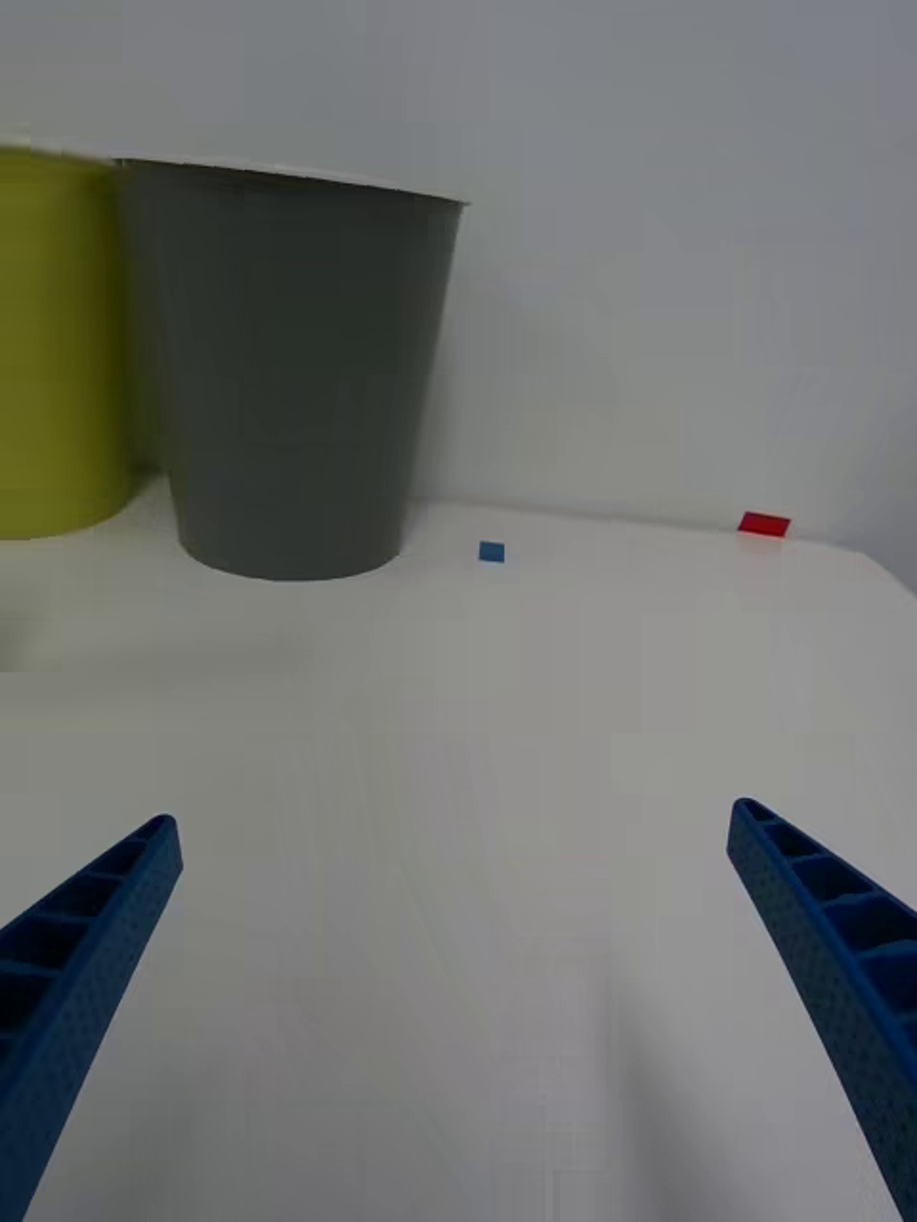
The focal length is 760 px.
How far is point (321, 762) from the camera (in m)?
0.326
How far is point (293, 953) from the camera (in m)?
0.238
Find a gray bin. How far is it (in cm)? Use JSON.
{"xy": [291, 363], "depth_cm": 41.4}
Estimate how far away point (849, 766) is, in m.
0.366
